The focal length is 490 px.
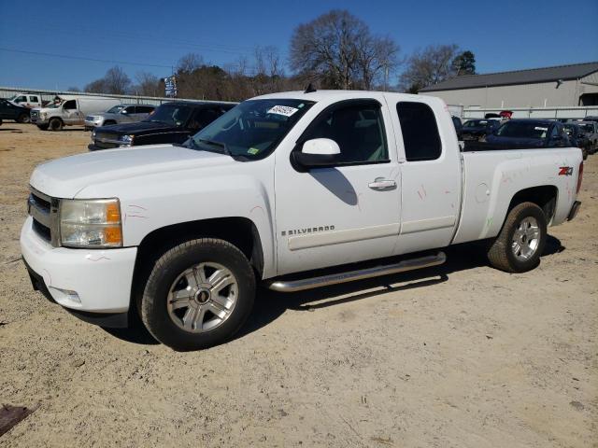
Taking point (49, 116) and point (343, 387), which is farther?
point (49, 116)

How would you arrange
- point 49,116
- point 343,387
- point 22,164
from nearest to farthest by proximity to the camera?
point 343,387 < point 22,164 < point 49,116

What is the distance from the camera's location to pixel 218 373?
329 centimetres

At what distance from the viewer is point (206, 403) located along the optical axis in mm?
2979

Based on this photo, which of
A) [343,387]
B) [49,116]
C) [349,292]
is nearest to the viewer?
[343,387]

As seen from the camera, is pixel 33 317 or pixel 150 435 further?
pixel 33 317

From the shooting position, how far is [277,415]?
2.89 meters

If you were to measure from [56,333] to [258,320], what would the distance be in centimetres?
157

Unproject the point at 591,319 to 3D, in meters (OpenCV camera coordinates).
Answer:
(2.57, 0.84, 4.28)

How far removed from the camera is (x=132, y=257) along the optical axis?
10.3 feet

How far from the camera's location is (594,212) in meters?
9.02

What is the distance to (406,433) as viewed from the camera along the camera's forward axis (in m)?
2.76

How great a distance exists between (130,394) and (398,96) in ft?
10.6

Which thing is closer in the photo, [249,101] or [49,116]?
[249,101]

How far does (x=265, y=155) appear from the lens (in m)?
3.64

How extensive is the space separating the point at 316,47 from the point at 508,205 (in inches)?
2746

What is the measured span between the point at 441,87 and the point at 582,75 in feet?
71.6

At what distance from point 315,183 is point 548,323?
2367 millimetres

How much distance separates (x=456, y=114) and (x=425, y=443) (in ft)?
127

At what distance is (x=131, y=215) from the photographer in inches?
122

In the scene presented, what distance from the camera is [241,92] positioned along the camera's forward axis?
66.2 meters

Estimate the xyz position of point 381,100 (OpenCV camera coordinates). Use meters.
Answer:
(0.72, -1.08, 4.24)

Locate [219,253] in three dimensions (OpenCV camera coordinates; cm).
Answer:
(-57, 21, 345)
